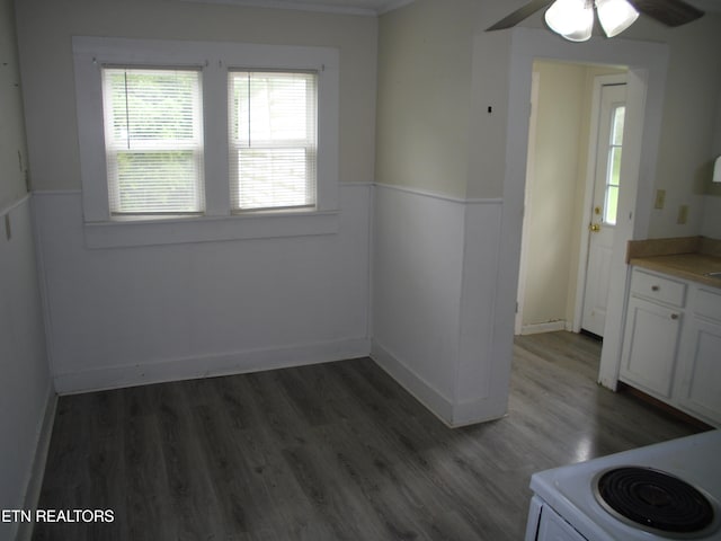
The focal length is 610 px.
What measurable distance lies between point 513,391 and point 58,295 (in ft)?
9.67

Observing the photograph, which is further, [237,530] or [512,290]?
[512,290]

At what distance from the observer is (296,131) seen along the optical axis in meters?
4.16

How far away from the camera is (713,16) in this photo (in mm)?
3803

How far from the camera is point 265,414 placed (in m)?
3.70

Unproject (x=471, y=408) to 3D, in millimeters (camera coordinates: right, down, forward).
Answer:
(652, 811, 3592)

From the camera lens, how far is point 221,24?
3.82 metres

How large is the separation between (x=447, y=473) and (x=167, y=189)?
242cm

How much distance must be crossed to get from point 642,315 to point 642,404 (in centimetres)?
57

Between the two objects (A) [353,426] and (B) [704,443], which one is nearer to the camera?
(B) [704,443]

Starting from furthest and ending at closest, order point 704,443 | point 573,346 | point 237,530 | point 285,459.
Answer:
point 573,346
point 285,459
point 237,530
point 704,443

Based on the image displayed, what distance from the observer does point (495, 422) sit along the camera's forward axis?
11.9 ft

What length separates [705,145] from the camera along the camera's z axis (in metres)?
3.95

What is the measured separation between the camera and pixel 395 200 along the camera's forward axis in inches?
162

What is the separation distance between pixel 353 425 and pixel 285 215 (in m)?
1.51

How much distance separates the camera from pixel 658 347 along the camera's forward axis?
372cm

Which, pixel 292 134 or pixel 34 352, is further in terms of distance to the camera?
pixel 292 134

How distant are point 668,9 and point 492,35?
56.0 inches

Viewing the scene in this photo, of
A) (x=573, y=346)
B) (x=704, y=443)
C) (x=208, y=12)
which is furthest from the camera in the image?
(x=573, y=346)

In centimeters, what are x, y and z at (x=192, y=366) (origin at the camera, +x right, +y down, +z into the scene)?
(-115, 66, 417)

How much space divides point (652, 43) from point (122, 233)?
3.41 metres

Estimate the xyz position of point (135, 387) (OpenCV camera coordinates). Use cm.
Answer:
(-148, 77, 402)

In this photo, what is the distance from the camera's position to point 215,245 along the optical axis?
408 centimetres
